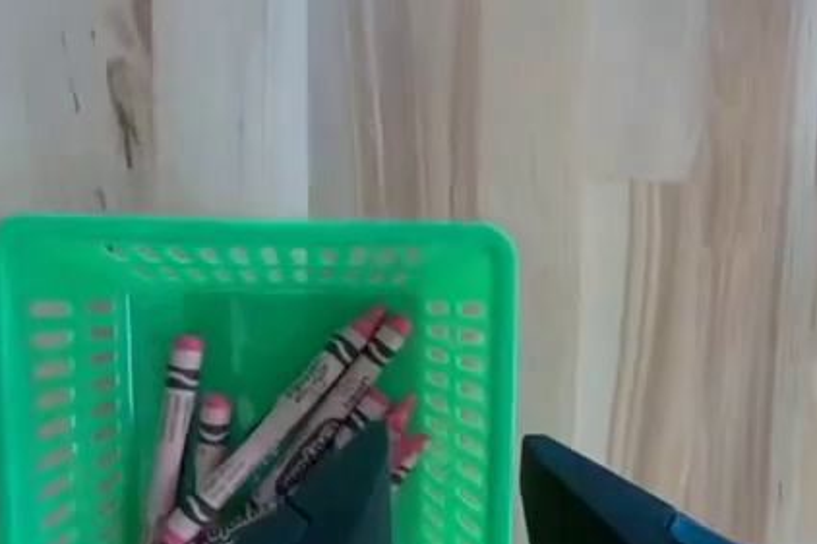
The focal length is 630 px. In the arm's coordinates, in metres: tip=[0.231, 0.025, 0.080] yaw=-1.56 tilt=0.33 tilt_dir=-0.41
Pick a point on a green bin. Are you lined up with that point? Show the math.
Green bin: at (35, 388)
Going straight down, the gripper lands at: (408, 393)
Error right in the image ≈ -0.090 m
Error up in the image ≈ 0.008 m
Image right, in the arm's axes = (cos(yaw), sin(yaw)) = (cos(-1.56), sin(-1.56)) = (0.011, -1.000)
Image up, in the arm's axes = (-sin(yaw), cos(yaw)) = (1.000, 0.011)
Move = error right × image right + error up × image up = -0.090 × (0.011, -1.000) + 0.008 × (1.000, 0.011) = (0.007, 0.090) m
New position = tip + move = (0.231, 0.025) + (0.007, 0.090) = (0.238, 0.115) m
Distance to move = √(0.007² + 0.090²) = 0.090 m
Lined up (within 0.02 m)? 0.090 ≥ 0.02, so no
